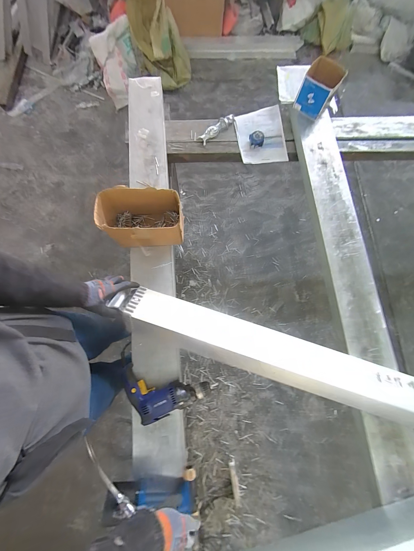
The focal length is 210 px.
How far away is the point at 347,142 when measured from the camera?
3.199 feet

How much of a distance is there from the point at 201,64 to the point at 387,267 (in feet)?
6.88

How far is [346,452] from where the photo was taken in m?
1.15

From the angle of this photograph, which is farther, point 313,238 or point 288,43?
point 288,43

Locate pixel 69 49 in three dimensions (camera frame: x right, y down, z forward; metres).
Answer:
(-1.097, -1.811, 1.709)

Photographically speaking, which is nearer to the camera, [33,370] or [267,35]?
[33,370]

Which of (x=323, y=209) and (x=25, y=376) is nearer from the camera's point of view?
(x=25, y=376)

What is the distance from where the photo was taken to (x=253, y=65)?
1.94 m

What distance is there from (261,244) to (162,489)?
4.195 ft

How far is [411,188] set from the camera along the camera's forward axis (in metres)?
1.60

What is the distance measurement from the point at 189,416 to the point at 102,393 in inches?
30.23

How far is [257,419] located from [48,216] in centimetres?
184.7

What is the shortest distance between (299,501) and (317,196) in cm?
152.1

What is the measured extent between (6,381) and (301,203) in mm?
1711

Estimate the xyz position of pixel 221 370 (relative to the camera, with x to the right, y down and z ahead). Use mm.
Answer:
(87, 561, 1261)

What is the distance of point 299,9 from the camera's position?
70.63 inches

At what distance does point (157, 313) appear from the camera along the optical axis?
592 millimetres

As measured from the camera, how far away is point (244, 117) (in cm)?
98.6

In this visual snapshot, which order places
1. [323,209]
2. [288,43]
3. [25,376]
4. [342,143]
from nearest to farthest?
[25,376], [323,209], [342,143], [288,43]

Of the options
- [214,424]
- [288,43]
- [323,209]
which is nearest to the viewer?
[323,209]

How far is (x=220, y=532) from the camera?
1056 millimetres

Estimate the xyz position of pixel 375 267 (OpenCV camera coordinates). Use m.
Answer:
(1.129, -0.052, 1.436)

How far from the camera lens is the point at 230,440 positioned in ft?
3.83
